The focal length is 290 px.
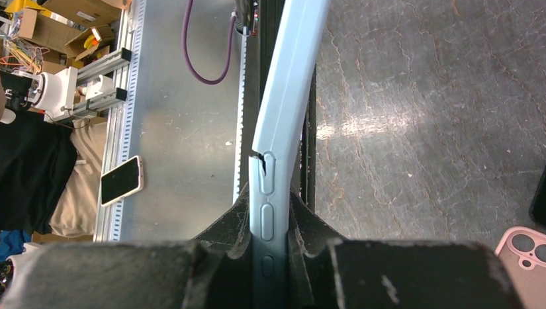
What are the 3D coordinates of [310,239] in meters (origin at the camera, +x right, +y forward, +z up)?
(0.010, 0.078, -0.023)

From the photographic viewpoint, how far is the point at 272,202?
8.1 centimetres

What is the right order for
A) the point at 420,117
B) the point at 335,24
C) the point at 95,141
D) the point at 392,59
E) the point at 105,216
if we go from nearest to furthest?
the point at 420,117
the point at 392,59
the point at 335,24
the point at 105,216
the point at 95,141

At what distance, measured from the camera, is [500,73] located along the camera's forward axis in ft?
0.993

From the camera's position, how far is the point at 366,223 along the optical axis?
0.358 metres

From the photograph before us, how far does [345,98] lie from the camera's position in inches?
15.66

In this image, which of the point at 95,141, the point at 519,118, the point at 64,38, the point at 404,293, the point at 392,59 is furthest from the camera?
the point at 64,38

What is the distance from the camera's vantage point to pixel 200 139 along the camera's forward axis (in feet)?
1.796

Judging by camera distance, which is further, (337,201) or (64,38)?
(64,38)

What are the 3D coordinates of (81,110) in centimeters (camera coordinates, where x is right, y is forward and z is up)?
(-54.4, 80.8, 12.4)

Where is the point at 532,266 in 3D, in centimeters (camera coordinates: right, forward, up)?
(24.5, 26.5, -10.5)

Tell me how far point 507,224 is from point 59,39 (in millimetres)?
3157

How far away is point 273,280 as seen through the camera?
83 mm

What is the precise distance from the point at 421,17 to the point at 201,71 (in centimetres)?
39.7

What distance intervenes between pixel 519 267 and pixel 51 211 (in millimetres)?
1138

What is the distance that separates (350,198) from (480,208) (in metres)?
0.140

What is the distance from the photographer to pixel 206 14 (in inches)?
23.29

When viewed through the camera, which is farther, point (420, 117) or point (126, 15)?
point (126, 15)

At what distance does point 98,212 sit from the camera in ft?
2.372

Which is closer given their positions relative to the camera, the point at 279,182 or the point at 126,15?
the point at 279,182

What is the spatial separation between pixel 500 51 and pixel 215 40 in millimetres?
460

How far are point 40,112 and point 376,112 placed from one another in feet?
3.510

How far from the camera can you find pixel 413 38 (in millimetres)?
358
